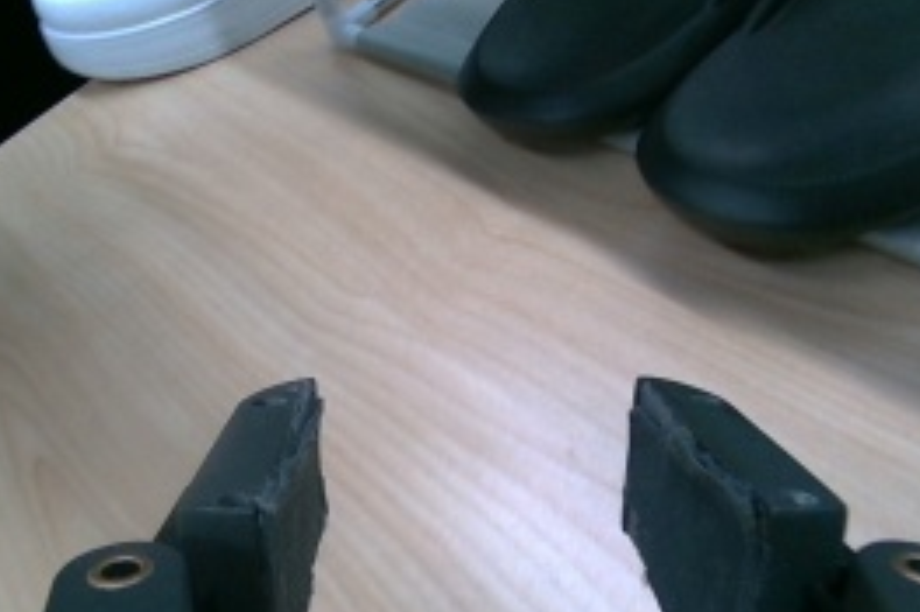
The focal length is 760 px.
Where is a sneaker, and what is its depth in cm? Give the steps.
Location: (131, 29)
Endpoints: (43, 29), (271, 29)
Apparent size = 271 - 43 = 228 px
True size ≈ 13.1 cm
Depth = focal length × true size / apparent size = 760 × 13.1 / 228 = 43.7 cm
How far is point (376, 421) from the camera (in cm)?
24.7
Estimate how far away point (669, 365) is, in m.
0.23
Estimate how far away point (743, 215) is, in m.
0.21
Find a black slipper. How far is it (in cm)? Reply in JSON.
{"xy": [886, 85], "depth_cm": 21.0}
